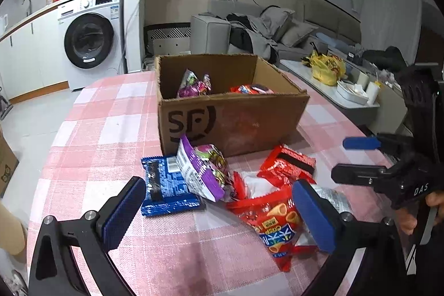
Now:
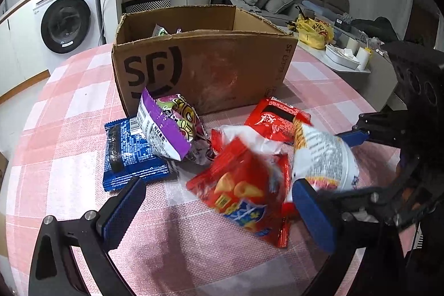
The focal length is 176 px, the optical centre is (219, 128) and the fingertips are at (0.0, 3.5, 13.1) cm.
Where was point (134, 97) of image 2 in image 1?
[172, 140]
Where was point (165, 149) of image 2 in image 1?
[203, 192]
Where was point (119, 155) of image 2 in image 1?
[158, 188]
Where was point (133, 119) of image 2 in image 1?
[170, 159]
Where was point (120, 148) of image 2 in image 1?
[159, 182]
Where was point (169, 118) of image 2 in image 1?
[207, 167]
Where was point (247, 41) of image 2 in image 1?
[268, 101]
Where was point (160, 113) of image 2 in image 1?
[199, 162]
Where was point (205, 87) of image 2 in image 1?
[231, 136]
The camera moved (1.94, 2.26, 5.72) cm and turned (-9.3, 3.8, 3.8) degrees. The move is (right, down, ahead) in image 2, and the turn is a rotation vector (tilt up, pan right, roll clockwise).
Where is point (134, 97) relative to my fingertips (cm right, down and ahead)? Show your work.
In image 1: (172, 140)
Lens distortion: too large to triangulate
Estimated depth ≈ 20.7 cm
Right of the camera ≈ -11.0 cm
Down from the camera ≈ -4.0 cm
Offset = (right, down, depth) - fingertips = (-11.0, -4.0, 20.7) - (0.0, 3.5, 13.1) = (-11.0, -7.5, 7.6) cm
Between the fingers? no
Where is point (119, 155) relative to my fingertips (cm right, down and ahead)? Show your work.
In image 1: (158, 188)
Lens distortion: too large to triangulate
Estimated depth ≈ 18.2 cm
Right of the camera ≈ -11.9 cm
Down from the camera ≈ 3.2 cm
Offset = (right, down, depth) - fingertips = (-11.9, 3.2, 18.2) - (0.0, 3.5, 13.1) = (-11.9, -0.3, 5.1) cm
Between the fingers? no
